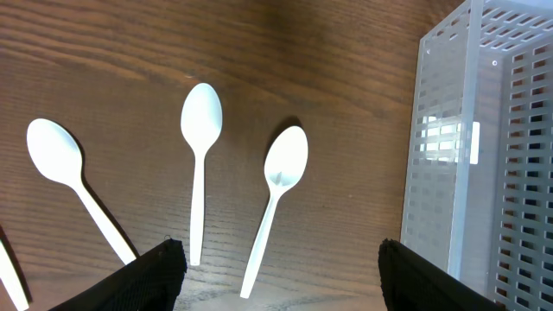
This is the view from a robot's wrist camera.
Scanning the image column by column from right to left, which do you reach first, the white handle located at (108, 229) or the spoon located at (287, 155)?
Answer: the spoon
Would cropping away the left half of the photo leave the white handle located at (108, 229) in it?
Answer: no
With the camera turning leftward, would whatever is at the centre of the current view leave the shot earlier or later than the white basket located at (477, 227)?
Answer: later
